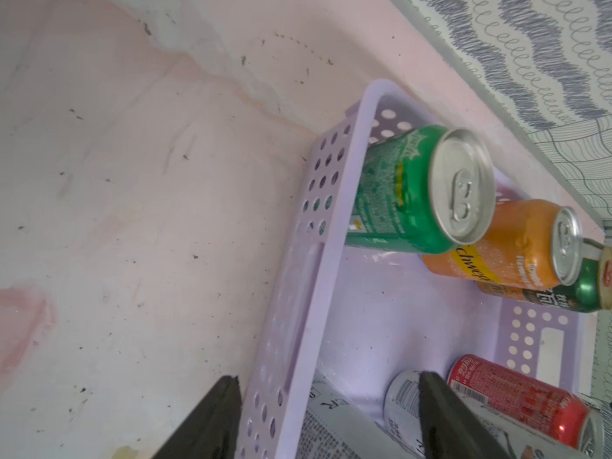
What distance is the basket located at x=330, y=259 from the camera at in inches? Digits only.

5.7

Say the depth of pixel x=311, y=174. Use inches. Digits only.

8.5

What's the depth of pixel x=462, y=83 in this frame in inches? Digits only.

13.1

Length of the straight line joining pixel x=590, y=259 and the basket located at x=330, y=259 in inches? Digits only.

9.7

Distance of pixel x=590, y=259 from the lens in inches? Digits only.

9.1

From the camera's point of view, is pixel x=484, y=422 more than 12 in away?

Nope

